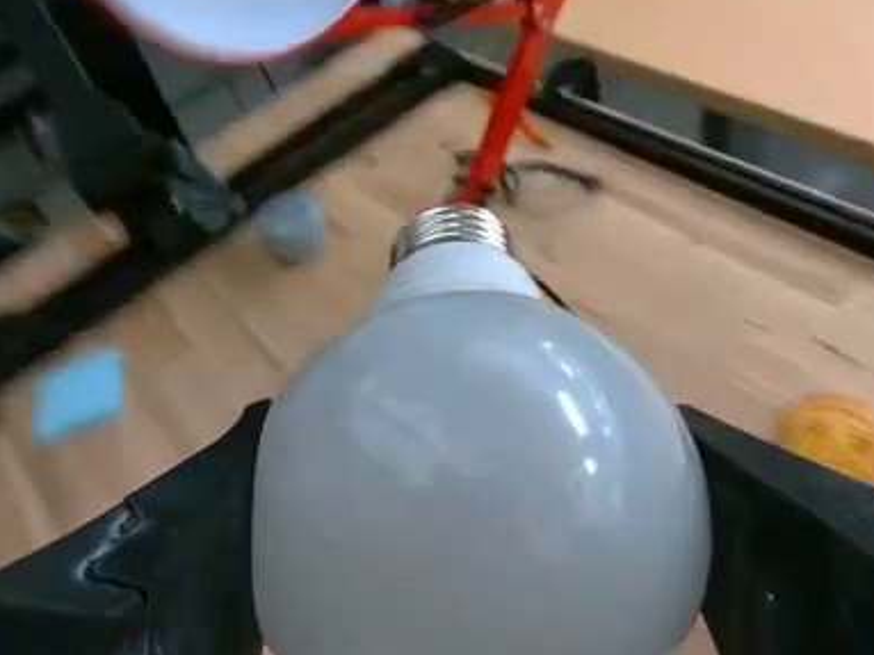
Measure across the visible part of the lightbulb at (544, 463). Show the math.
Real size ≈ 5.3 cm
Opposite edges: (256, 463), (701, 463)
Size in pixels = 701 - 256 = 445 px
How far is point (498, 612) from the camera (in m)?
0.077
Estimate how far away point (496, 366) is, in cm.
8.4
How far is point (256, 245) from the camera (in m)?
0.743
